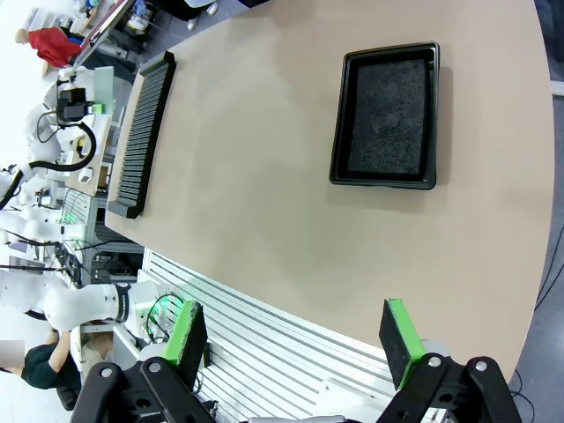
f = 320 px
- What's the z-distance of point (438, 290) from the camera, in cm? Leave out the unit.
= 32.5
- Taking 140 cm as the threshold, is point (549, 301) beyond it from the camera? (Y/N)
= N.
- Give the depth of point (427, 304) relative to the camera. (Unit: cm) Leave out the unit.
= 33.0
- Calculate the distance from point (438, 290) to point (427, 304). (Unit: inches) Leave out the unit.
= 0.8
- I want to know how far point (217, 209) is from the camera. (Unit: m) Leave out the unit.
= 0.594
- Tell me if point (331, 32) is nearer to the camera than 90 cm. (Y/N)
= Y.
